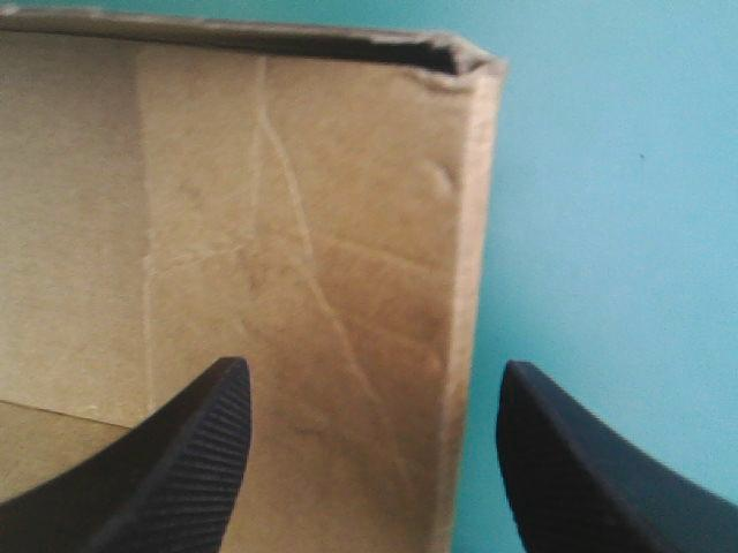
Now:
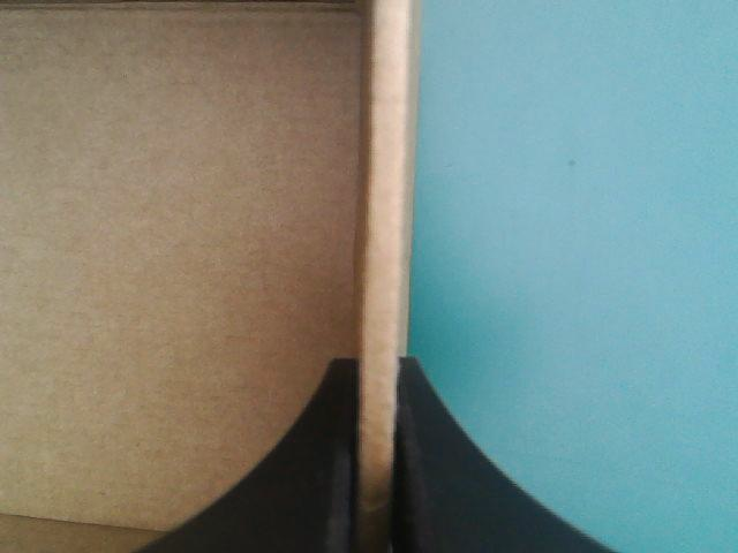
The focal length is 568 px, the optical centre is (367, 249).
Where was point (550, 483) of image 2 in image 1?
[617, 429]
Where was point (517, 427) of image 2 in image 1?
[588, 379]
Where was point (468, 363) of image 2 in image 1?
[547, 323]
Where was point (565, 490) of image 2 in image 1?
[631, 436]
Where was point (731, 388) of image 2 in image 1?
out of view
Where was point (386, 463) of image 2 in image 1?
moved
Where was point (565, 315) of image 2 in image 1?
[632, 285]
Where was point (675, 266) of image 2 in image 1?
[730, 247]
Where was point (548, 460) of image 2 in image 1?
[616, 409]
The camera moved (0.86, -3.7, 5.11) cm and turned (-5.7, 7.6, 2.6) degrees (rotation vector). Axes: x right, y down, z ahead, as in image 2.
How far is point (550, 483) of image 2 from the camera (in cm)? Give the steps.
Same point in image 1: (617, 429)
Lens distortion: small
With the camera's turn undone = (617, 429) rotated by (5.7, -7.6, -2.6) degrees = (533, 353)
Parallax in y = 353 - 483 = -130 px
Pixels from centre = 353 - 249 = 104 px
Depth = (focal length · move down - pixels from centre · move ahead) / parallax = (568 · (-3.7) - 104 · 5.11) / (-130) = (-2101.6 - 531.44) / (-130) = -2633.04 / (-130) = 20.3 cm
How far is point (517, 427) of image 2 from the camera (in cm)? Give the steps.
Same point in image 1: (588, 379)
Lens distortion: small
With the camera's turn undone = (588, 379) rotated by (5.7, -7.6, -2.6) degrees = (506, 309)
Parallax in y = 309 - 427 = -118 px
Pixels from centre = 309 - 249 = 60 px
Depth = (focal length · move down - pixels from centre · move ahead) / parallax = (568 · (-3.7) - 60 · 5.11) / (-118) = (-2101.6 - 306.6) / (-118) = -2408.2 / (-118) = 20.4 cm
